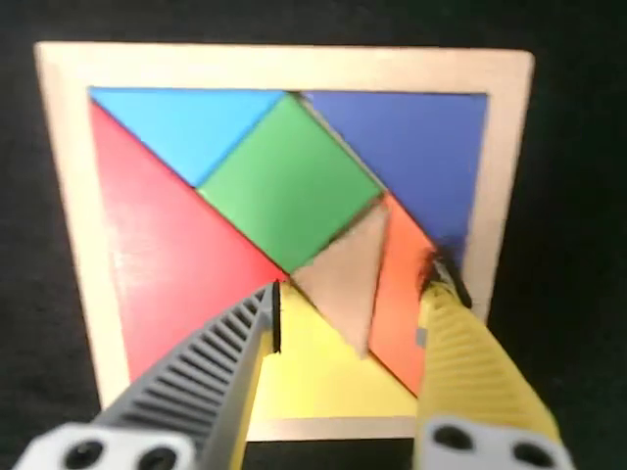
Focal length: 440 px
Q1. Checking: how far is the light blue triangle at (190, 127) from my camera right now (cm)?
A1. I'd estimate 11.6 centimetres.

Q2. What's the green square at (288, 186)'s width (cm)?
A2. Around 3.5 centimetres, I'd say.

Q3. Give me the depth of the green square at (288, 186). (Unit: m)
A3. Looks like 0.121 metres.

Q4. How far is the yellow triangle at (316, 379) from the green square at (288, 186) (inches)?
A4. Just about 2.5 inches.

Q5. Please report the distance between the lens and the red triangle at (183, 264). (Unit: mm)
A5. 127 millimetres.

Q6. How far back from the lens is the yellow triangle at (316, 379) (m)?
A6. Roughly 0.141 metres from the viewpoint.

